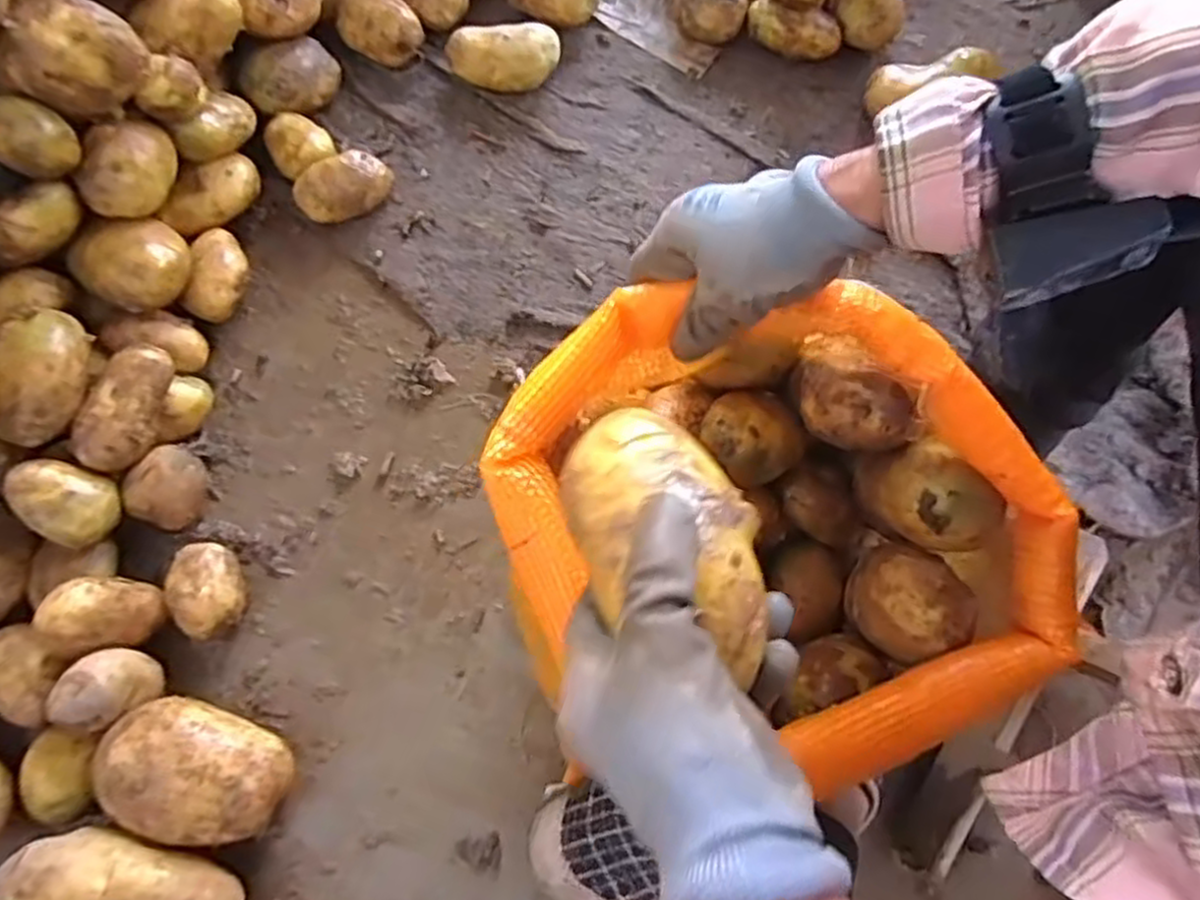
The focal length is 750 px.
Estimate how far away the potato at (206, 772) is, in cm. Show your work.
Opposite edges: (91, 771), (296, 771)
Real size ≈ 14.2 cm
Size in the image = 296 - 91 = 205 px
Distance from the camera = focal length × real size / size in the image = 750 × 14.2 / 205 = 52.0 cm
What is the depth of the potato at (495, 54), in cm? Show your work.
Opposite edges: (444, 59), (561, 51)
Real size ≈ 11.3 cm
Size in the image = √((561 - 444)² + (59 - 51)²) = 117 px
Distance from the camera = focal length × real size / size in the image = 750 × 11.3 / 117 = 72.4 cm
